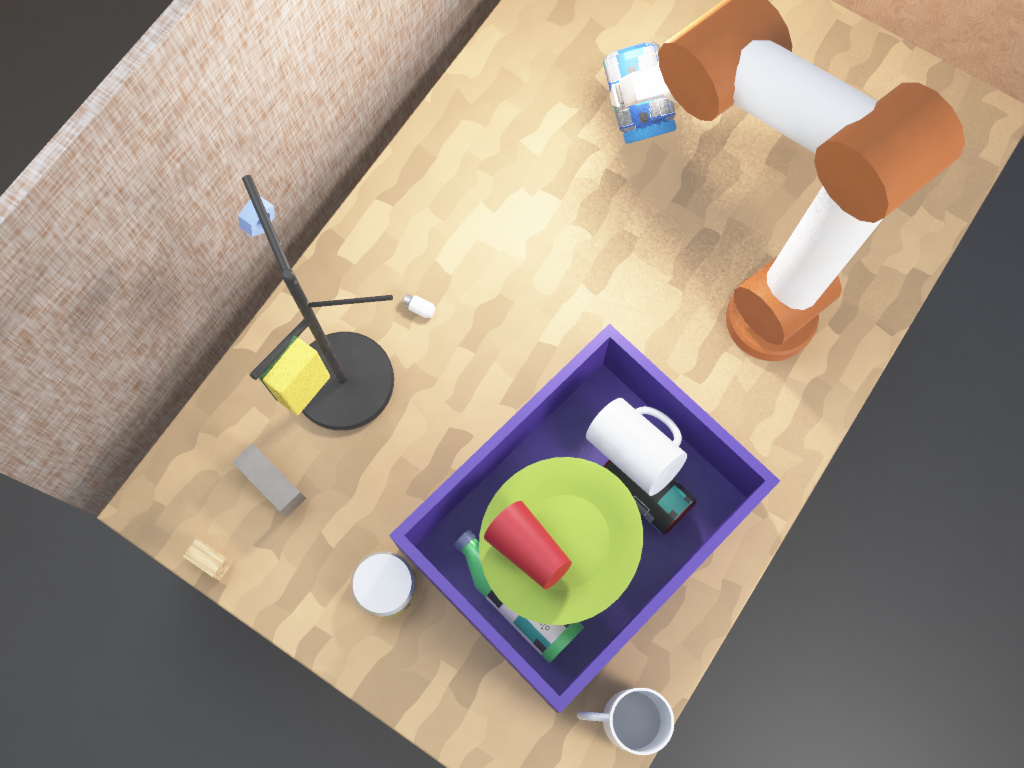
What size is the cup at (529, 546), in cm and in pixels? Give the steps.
Physical size ≈ 10.8 cm
Edges: (498, 515), (560, 577)
Size in the image = √((560 - 498)² + (577 - 515)²) = 88 px
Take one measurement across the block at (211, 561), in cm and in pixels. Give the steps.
Physical size ≈ 5.7 cm
Edges: (190, 547), (225, 571)
Size in the image = √((225 - 190)² + (571 - 547)²) = 42 px
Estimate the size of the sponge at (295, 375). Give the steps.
Physical size ≈ 7.3 cm
Edges: (275, 399), (316, 351)
Size in the image = √((316 - 275)² + (399 - 351)²) = 63 px
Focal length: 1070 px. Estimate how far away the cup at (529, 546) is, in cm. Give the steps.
Distance from the camera = focal length · physical size / size in the image = 1070 · 10.8 / 88 = 131.3 cm
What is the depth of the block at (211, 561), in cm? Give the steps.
Distance from the camera = focal length · physical size / size in the image = 1070 · 5.7 / 42 = 145.2 cm
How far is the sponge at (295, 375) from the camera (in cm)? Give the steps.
Distance from the camera = focal length · physical size / size in the image = 1070 · 7.3 / 63 = 124.0 cm
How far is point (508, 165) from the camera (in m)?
1.626
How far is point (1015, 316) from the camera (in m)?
2.211
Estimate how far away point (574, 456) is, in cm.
149.2
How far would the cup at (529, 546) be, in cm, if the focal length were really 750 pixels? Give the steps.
Distance from the camera = focal length · physical size / size in the image = 750 · 10.8 / 88 = 92.0 cm
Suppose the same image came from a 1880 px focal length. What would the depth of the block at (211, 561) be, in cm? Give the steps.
Distance from the camera = focal length · physical size / size in the image = 1880 · 5.7 / 42 = 255.1 cm
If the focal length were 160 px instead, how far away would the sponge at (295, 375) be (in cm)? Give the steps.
Distance from the camera = focal length · physical size / size in the image = 160 · 7.3 / 63 = 18.5 cm
